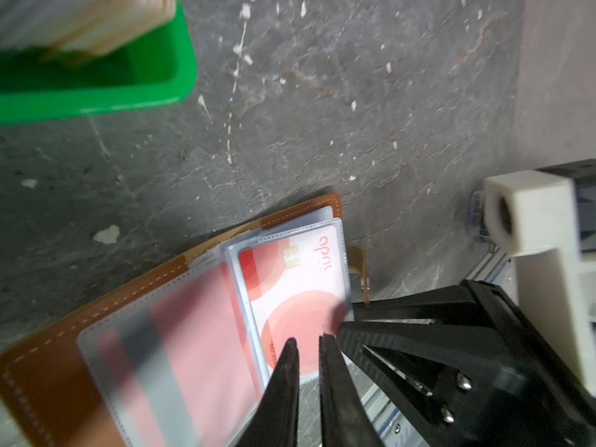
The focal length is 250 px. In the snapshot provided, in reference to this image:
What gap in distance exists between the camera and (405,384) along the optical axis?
0.466 ft

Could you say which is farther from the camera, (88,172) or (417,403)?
(417,403)

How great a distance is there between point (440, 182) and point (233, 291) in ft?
0.825

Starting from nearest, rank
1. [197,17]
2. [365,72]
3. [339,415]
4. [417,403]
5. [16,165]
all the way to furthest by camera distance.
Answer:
[339,415], [16,165], [197,17], [417,403], [365,72]

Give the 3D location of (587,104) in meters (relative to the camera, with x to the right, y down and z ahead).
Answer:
(0.467, -0.178, 0.368)

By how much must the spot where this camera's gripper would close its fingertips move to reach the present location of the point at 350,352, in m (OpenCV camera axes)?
(0.027, 0.023, 0.051)

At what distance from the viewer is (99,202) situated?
3.94 inches

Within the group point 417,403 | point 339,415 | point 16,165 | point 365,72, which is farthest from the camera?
point 365,72

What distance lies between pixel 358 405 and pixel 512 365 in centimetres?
8.7

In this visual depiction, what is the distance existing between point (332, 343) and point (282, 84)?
12.3 centimetres

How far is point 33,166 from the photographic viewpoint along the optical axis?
8.8cm

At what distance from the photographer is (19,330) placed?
3.71 inches

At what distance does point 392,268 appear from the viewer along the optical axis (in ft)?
0.778

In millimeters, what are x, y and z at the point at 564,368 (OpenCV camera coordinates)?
(116, 59, 106)

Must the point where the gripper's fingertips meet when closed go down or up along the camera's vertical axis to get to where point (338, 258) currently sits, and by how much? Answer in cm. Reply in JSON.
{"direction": "up", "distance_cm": 2.7}

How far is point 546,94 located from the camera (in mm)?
398

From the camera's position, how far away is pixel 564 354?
10.8 centimetres

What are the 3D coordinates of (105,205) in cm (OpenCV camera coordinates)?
(-7.5, -0.7, 10.1)

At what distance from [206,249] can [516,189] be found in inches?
5.44

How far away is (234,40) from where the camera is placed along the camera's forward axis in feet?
0.387

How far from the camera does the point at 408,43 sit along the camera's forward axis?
0.645 ft

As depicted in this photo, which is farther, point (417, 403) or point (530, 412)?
point (417, 403)

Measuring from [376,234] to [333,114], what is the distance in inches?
4.00

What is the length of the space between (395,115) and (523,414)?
190 mm

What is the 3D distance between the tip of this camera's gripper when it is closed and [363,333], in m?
0.055

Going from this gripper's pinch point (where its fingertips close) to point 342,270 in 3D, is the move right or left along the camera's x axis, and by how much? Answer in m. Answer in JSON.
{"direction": "right", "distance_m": 0.023}

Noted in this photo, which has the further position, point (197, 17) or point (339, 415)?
point (197, 17)
